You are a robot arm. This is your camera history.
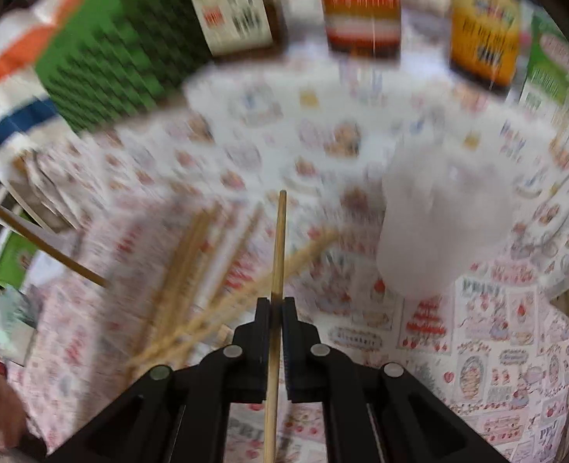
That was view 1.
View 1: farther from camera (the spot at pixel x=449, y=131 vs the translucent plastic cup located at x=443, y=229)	the spot at pixel x=449, y=131
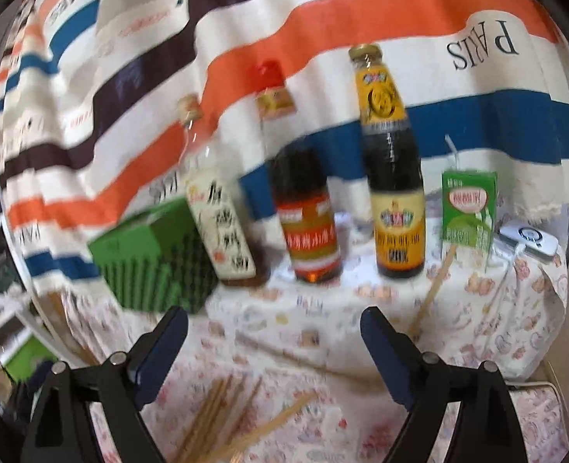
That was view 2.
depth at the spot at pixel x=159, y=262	9.5 inches
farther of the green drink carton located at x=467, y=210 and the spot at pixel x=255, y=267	the spot at pixel x=255, y=267
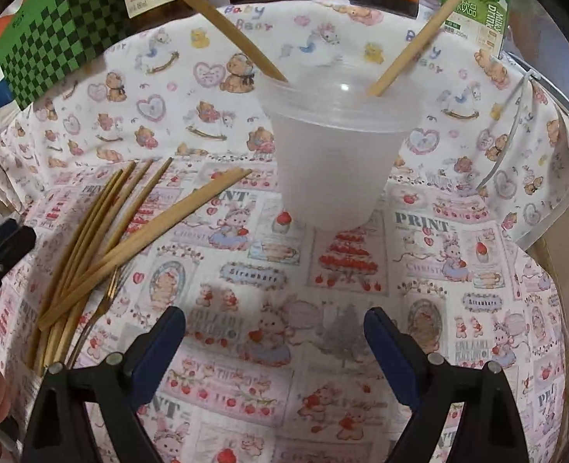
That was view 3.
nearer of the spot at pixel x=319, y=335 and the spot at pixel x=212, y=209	the spot at pixel x=319, y=335
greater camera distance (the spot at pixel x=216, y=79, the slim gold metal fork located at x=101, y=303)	the spot at pixel x=216, y=79
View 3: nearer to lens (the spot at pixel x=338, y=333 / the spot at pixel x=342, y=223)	the spot at pixel x=338, y=333
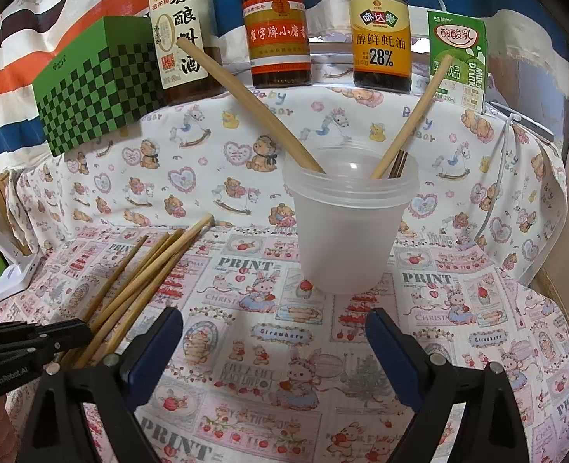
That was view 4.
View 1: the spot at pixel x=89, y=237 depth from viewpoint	12.1 inches
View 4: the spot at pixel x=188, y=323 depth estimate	6.6 inches
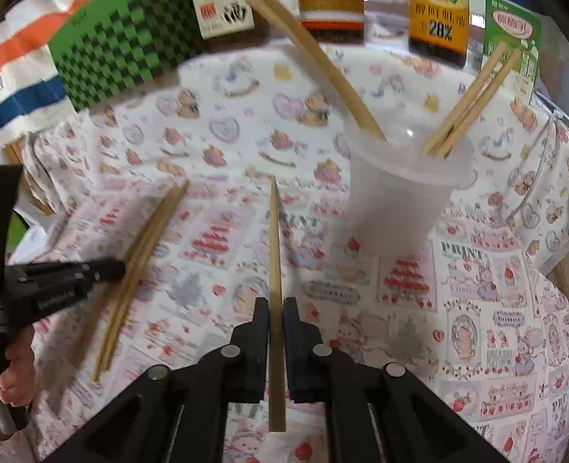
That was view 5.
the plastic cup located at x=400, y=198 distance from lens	5.3 inches
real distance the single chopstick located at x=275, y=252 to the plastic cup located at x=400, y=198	3.5 inches
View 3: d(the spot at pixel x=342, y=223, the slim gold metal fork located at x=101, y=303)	7.4 inches
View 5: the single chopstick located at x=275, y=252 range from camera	6.1 inches
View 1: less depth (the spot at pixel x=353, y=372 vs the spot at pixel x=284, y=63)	the spot at pixel x=353, y=372
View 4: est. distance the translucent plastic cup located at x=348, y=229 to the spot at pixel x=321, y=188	1.2 inches
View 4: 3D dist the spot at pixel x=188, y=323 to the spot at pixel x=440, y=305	8.2 inches
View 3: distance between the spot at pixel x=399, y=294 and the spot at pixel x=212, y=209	6.0 inches
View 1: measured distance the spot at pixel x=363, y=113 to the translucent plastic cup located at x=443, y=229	3.9 inches
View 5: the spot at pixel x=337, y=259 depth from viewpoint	7.4 inches
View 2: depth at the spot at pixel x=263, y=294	11.0 inches
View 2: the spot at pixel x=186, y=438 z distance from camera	8.4 inches
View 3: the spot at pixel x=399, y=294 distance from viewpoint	5.4 inches
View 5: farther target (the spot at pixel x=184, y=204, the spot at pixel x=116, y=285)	the spot at pixel x=184, y=204
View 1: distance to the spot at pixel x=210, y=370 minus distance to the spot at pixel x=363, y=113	-3.4 inches
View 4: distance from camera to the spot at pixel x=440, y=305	6.4 inches
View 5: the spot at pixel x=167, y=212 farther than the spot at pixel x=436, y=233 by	1.9 inches
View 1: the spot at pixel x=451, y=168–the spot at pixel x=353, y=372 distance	6.8 inches
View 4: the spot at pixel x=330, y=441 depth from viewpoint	3.7 inches
